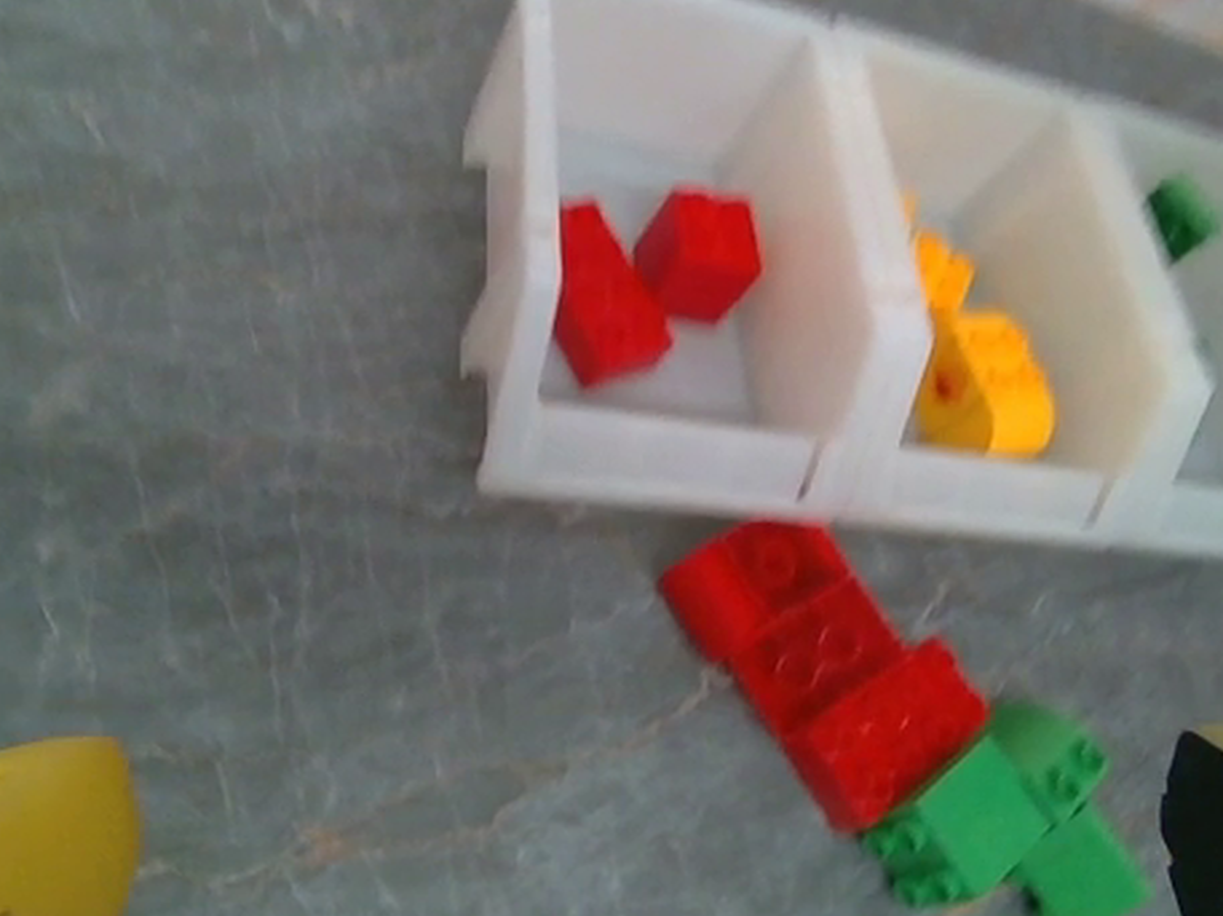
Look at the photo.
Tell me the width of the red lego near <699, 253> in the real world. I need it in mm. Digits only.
41
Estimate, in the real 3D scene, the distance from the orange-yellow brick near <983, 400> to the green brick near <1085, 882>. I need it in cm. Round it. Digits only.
16
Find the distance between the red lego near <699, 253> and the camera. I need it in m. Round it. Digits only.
0.37
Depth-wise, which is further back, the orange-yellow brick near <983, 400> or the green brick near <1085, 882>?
orange-yellow brick
